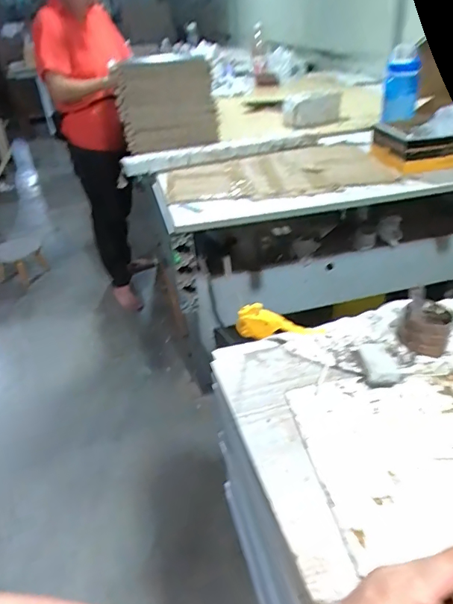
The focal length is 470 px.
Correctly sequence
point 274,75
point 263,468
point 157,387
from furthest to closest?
1. point 274,75
2. point 157,387
3. point 263,468

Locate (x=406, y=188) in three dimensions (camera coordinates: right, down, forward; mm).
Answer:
(482, -305, 1261)

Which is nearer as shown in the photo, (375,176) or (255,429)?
(255,429)

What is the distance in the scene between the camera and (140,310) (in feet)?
8.619

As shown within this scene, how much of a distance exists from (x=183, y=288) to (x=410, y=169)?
704mm

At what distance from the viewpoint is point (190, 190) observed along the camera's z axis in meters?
1.379

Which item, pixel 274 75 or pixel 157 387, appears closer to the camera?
pixel 157 387

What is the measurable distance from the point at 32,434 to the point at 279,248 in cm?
130.9

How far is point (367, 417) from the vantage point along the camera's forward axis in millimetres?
547

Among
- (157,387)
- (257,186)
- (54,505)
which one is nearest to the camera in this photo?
(257,186)

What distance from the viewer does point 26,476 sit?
1.874 m

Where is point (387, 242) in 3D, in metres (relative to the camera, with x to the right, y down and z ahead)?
(0.578, -0.213, 1.687)

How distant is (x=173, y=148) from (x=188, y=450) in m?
1.065

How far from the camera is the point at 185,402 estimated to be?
188.1cm

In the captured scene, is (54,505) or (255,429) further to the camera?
(54,505)

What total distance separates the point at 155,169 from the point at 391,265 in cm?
92.3

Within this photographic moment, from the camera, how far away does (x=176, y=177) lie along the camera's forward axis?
4.953ft

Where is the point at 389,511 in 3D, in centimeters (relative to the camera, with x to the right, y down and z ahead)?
(15.7, 20.1, 45.0)

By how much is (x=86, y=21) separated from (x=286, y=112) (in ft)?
2.618

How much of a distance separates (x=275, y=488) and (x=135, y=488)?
1351 millimetres

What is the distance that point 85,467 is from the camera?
183.8 cm

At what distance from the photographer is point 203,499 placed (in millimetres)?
1506

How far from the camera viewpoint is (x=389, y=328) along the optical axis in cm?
67.7
